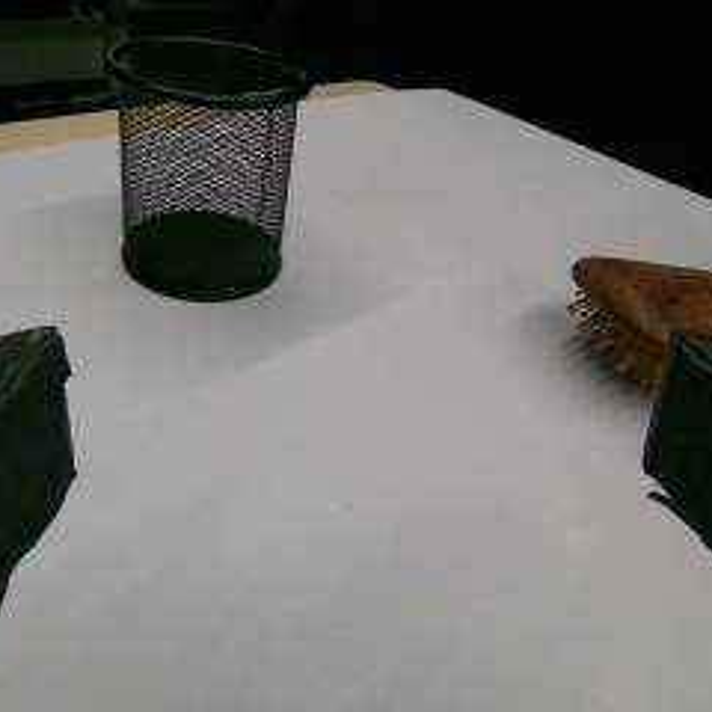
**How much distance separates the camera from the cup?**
28.4 centimeters from the camera.

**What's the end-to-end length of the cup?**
My estimate is 12.8 centimeters.

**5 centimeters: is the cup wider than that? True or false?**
True

